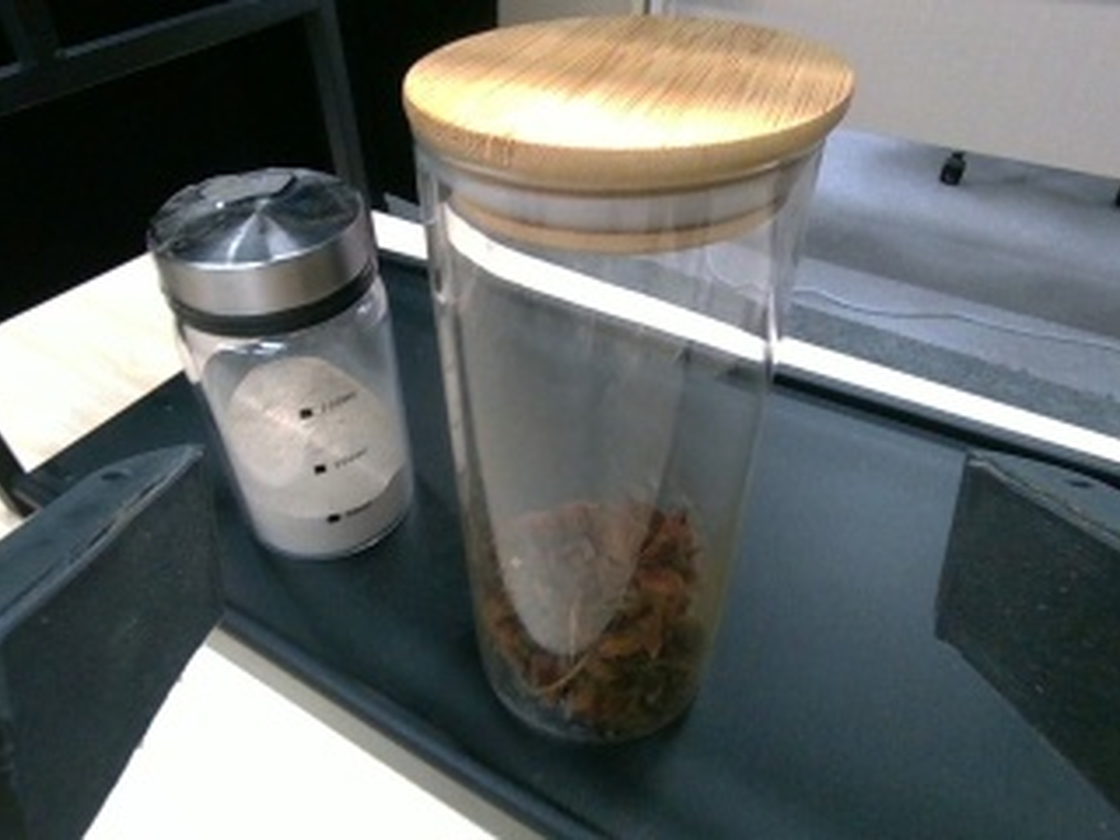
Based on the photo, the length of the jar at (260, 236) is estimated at 11.7 centimeters.
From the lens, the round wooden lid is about 10.4 centimeters away.
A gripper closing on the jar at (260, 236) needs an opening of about 5.4 centimeters.
